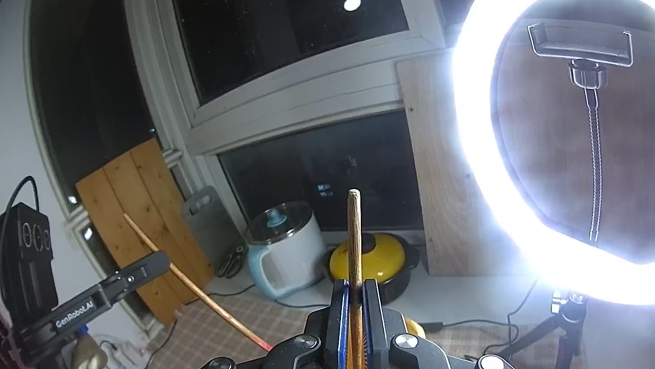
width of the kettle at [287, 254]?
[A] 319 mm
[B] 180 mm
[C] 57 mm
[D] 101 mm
[B] 180 mm
